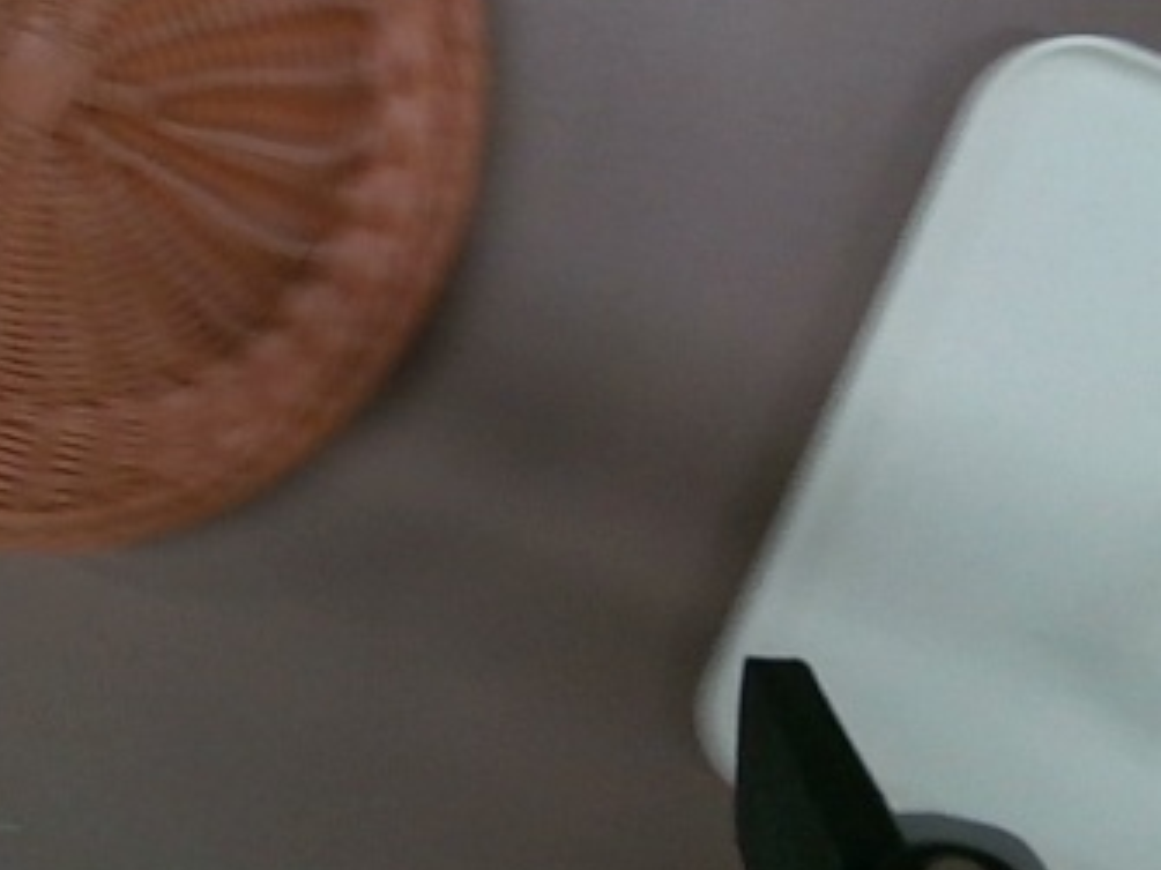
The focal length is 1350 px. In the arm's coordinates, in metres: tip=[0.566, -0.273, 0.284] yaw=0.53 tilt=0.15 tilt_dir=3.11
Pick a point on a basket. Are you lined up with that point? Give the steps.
Basket: pixel (8, 53)
Where the gripper would land: (522, 331)
Error right in the picture ≈ -0.167 m
Error up in the picture ≈ 0.093 m
Picture right, in the arm's axes = (cos(yaw), sin(yaw)) = (cos(0.53), sin(0.53)) = (0.863, 0.506)
Picture up, in the arm's axes = (-sin(yaw), cos(yaw)) = (-0.506, 0.863)
Move = error right · picture right + error up · picture up = -0.167 · (0.863, 0.506) + 0.093 · (-0.506, 0.863) = (-0.191, -0.004) m
New position = tip + move = (0.566, -0.273) + (-0.191, -0.004) = (0.375, -0.277) m
Length of the move = √((-0.191)² + (-0.004)²) = 0.191 m
Lined up (within 0.02 m)? 0.191 ≥ 0.02, so no
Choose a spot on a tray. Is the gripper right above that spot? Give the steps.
Tray: pixel (1065, 403)
Where the gripper would land: (522, 331)
Error right in the picture ≈ 0.169 m
Error up in the picture ≈ -0.022 m
Picture right, in the arm's axes = (cos(yaw), sin(yaw)) = (cos(0.53), sin(0.53)) = (0.863, 0.506)
Picture up, in the arm's axes = (-sin(yaw), cos(yaw)) = (-0.506, 0.863)
Move = error right · picture right + error up · picture up = 0.169 · (0.863, 0.506) + (-0.022) · (-0.506, 0.863) = (0.157, 0.067) m
New position = tip + move = (0.566, -0.273) + (0.157, 0.067) = (0.723, -0.206) m
Length of the move = √(0.157² + 0.067²) = 0.171 m
Lined up (within 0.02 m)? 0.171 ≥ 0.02, so no
